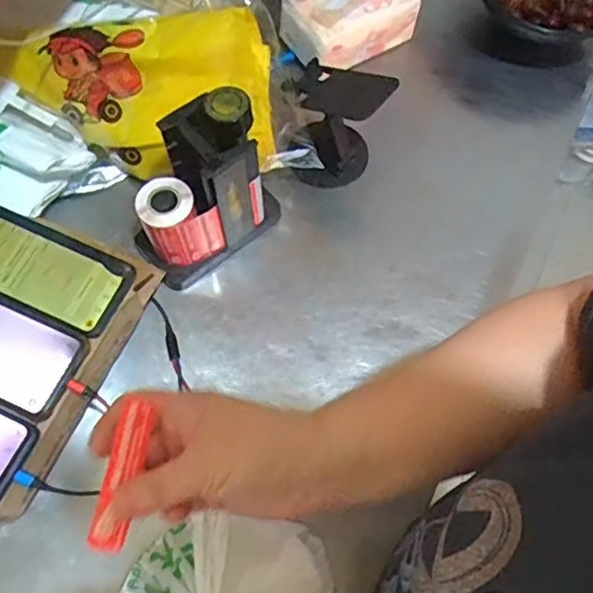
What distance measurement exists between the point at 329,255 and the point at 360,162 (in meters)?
0.127

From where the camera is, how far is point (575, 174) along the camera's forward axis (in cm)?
163.4

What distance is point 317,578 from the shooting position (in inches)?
18.28

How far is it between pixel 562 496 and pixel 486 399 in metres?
0.103

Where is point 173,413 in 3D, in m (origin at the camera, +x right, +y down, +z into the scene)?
(-0.069, 0.065, 0.340)

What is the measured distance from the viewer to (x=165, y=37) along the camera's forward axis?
0.565 m

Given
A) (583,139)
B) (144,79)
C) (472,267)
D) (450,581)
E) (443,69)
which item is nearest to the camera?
(450,581)

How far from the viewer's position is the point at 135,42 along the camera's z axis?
57.4 cm

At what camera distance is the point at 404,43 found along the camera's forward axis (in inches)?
29.96

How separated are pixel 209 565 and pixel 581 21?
0.704m

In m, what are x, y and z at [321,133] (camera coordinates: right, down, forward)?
(0.026, -0.169, 0.627)

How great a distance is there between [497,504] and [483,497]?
0.040 ft

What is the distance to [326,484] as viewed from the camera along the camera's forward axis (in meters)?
0.326

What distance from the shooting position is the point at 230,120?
51.9 centimetres

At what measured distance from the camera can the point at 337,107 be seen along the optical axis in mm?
655

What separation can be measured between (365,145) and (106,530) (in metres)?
0.512

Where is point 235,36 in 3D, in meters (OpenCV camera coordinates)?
(-0.054, -0.231, 0.539)

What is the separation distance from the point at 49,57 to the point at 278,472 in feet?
1.614

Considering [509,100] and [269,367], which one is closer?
[269,367]

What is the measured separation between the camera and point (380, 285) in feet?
2.043

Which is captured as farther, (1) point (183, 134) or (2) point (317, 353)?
(2) point (317, 353)

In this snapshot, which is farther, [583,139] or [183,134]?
[583,139]

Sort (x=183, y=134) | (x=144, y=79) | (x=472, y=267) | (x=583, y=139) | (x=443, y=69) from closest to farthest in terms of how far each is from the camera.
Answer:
(x=183, y=134), (x=144, y=79), (x=472, y=267), (x=443, y=69), (x=583, y=139)
